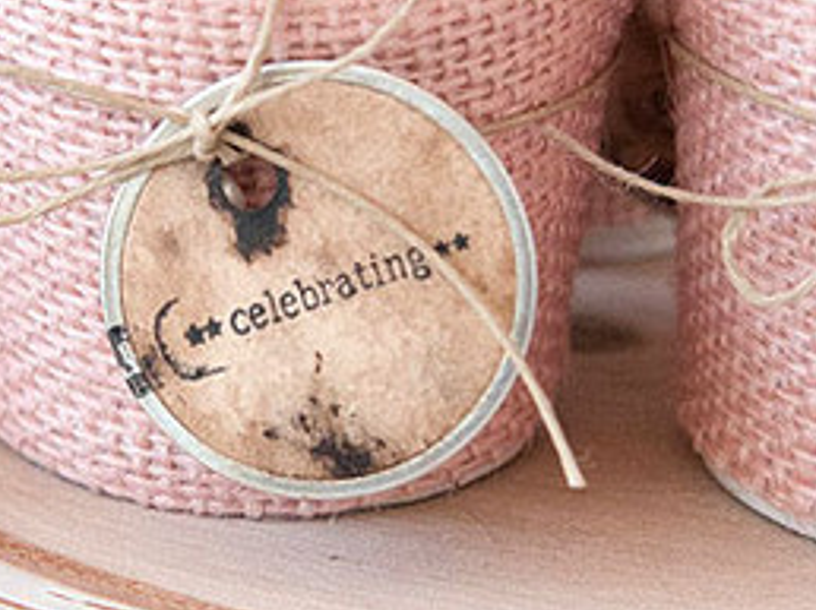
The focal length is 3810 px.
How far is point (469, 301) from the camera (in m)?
0.35
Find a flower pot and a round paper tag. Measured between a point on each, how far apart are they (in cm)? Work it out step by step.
Flower pot: at (181, 42), depth ≈ 35.6 cm
Round paper tag: at (324, 289), depth ≈ 35.7 cm
Offset across the image ≈ 2.7 cm
Depth offset = 35.7 − 35.6 = 0.1 cm
Distance = √(offset across the image² + depth offset²) = √(2.7² + 0.1²) = 2.7 cm
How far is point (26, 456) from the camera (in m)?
0.39
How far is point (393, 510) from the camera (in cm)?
38.0
